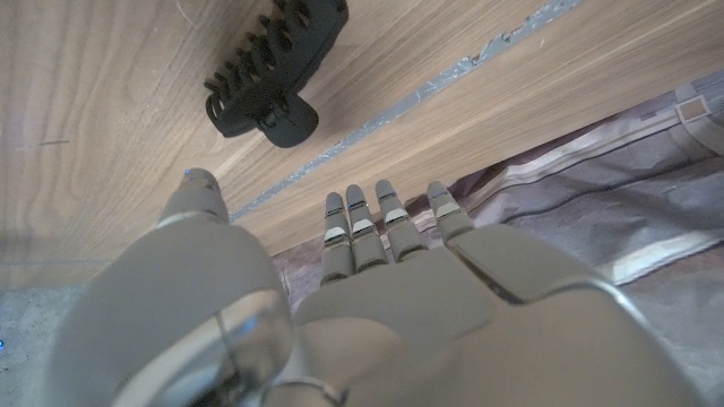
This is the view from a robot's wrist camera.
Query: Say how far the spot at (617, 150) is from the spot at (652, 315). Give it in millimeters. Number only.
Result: 199
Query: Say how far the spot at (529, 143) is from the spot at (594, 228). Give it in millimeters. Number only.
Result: 140
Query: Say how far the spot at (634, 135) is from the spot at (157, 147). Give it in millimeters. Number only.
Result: 561
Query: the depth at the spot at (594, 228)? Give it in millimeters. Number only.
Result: 355
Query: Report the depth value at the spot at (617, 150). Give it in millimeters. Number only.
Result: 352
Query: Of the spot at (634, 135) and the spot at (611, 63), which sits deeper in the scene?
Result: spot at (634, 135)
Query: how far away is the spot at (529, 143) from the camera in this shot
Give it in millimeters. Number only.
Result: 377
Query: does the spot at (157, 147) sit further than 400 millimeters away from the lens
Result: no
